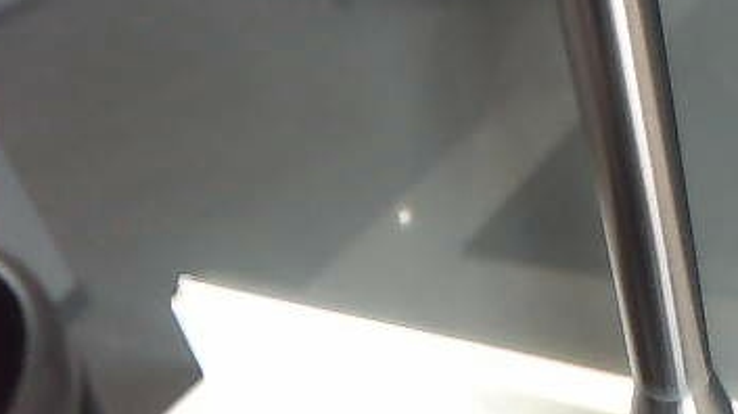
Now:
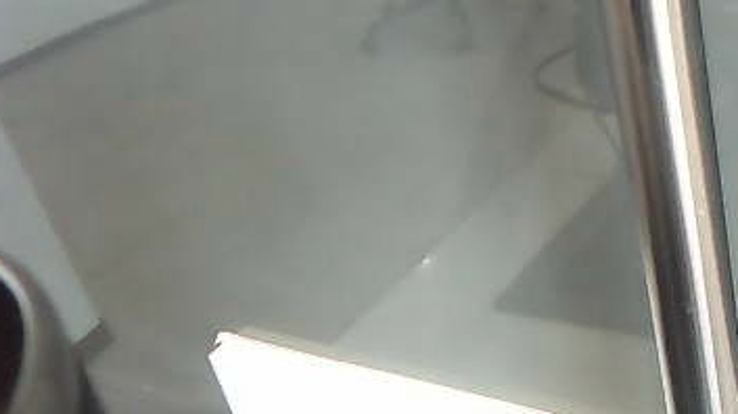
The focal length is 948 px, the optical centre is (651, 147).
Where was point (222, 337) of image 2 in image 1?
[184, 283]
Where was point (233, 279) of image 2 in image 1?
[190, 223]
